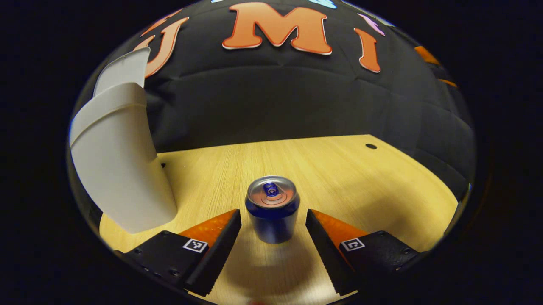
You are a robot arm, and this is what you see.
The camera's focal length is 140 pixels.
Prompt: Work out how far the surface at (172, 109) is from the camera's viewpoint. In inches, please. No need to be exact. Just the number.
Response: 15

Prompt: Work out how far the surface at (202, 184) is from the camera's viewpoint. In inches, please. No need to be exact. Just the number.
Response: 13

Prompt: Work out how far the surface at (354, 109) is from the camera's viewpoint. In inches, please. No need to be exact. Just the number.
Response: 20

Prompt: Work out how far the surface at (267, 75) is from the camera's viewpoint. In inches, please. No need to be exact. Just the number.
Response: 15

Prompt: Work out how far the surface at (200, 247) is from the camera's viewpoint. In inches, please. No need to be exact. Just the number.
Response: 2

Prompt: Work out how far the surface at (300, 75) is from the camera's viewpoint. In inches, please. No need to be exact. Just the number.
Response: 16

